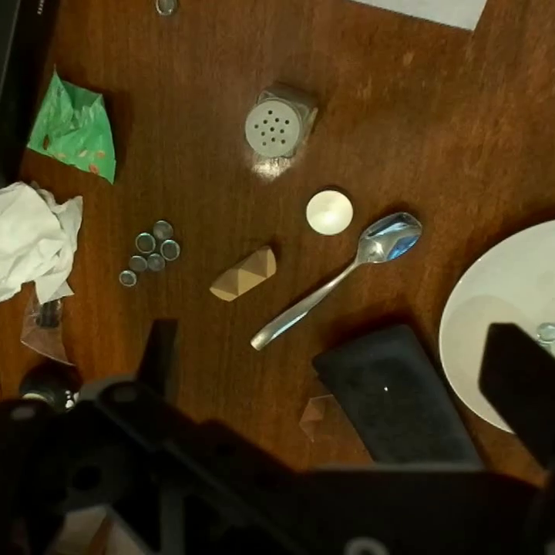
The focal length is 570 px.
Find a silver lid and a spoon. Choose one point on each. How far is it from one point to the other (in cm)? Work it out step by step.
Silver lid: pixel (329, 212), depth ≈ 51.1 cm
Spoon: pixel (376, 244), depth ≈ 50.3 cm
Difference in the image plane ≈ 5.0 cm
Depth difference = 51.1 − 50.3 = 0.8 cm
Total distance = √(difference in the image plane² + depth difference²) = √(5.0² + 0.8²) = 5.1 cm
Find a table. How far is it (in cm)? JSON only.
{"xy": [418, 139], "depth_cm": 48.2}
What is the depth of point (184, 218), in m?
0.55
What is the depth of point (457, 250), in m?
0.51
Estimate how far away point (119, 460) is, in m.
0.12
